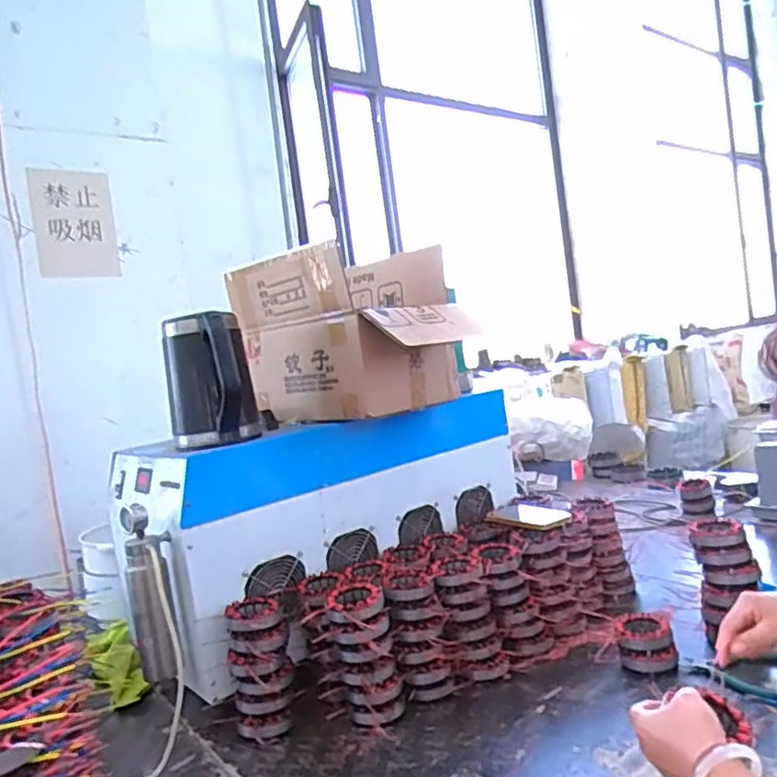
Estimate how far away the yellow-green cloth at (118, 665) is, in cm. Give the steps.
Endpoints: (103, 629), (132, 704)
Actual span ≈ 14.7 cm
Apparent span = √((132 − 103)² + (704 − 629)²) = 80 px
Focal length ≈ 650 px
Depth = focal length × actual span ÷ apparent span = 650 × 14.7 ÷ 80 = 119.4 cm
